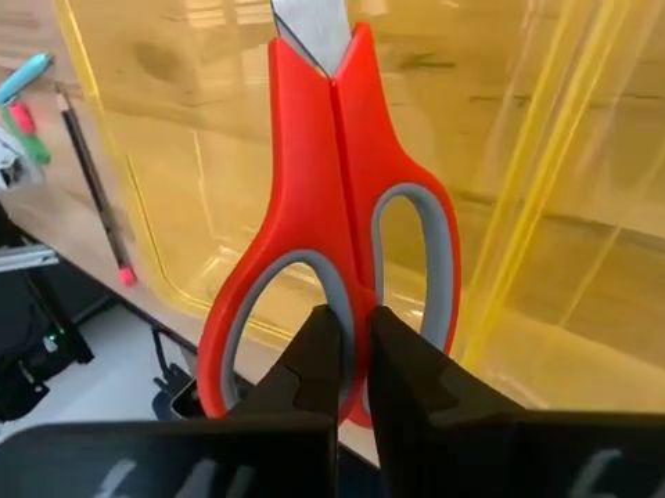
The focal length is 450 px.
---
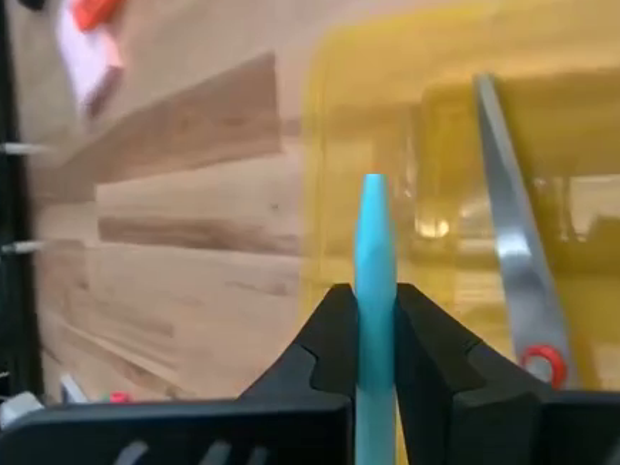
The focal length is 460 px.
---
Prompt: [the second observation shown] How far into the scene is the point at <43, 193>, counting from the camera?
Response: 475 mm

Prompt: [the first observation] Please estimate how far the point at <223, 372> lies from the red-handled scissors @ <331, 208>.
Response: 42 mm

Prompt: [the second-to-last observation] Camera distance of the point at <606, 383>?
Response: 155 mm

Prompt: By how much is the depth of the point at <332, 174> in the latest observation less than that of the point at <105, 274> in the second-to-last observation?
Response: 259 mm

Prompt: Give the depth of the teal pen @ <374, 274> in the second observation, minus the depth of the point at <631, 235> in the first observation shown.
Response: -28 mm

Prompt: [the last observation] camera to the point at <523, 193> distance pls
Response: 119 mm

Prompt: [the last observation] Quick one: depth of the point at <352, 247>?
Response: 173 mm

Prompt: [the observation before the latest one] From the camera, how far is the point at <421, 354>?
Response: 78 mm

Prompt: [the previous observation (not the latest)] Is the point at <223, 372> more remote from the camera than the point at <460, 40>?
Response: No

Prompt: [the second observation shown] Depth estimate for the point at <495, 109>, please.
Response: 124 mm

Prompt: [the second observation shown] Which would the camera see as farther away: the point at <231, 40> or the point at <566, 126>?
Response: The point at <231, 40>

